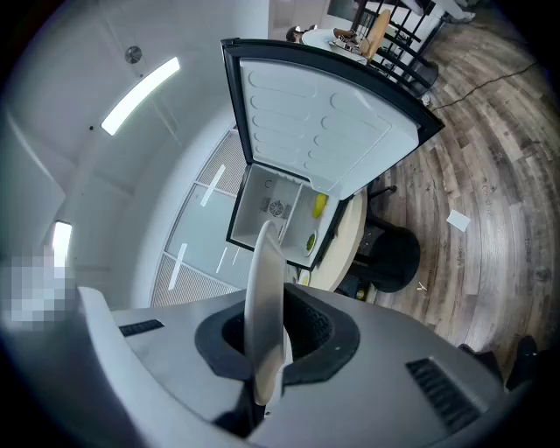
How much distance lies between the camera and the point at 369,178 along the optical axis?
0.315m

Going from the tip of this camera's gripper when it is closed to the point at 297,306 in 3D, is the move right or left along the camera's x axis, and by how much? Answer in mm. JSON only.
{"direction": "right", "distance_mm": 19}

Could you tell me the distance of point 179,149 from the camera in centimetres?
183.1

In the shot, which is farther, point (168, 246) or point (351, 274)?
point (168, 246)

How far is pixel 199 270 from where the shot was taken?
151.9 centimetres

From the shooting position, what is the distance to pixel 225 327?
5.5 cm

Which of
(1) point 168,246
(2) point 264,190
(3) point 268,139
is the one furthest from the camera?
(1) point 168,246

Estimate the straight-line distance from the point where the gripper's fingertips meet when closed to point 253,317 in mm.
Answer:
40

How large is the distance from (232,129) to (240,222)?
2189 mm

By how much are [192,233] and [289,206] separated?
1524 millimetres

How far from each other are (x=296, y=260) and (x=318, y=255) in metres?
0.109

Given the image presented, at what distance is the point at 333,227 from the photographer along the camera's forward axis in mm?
578

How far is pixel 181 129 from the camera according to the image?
6.140ft

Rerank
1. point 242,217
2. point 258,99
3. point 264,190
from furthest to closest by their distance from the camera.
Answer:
1. point 264,190
2. point 242,217
3. point 258,99

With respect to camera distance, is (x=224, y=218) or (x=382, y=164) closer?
(x=382, y=164)

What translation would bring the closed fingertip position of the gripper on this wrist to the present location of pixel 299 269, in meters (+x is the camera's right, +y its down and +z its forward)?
(0.135, 0.282, 0.780)

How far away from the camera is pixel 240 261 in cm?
157.1

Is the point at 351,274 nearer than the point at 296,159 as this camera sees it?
No

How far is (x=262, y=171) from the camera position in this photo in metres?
0.687

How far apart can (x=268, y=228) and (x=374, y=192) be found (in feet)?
5.675

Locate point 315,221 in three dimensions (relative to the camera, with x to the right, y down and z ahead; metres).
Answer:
(0.201, 0.004, 0.762)

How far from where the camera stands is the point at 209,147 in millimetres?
1878

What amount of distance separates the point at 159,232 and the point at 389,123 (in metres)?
2.533

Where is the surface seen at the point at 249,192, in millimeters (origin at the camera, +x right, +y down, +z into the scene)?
(-156, -140, 637)

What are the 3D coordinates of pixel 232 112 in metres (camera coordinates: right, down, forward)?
(-0.937, -2.084, 2.024)

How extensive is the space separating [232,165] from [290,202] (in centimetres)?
152.5

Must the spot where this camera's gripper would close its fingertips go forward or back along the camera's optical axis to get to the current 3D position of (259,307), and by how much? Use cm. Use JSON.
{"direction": "back", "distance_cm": 3.2}
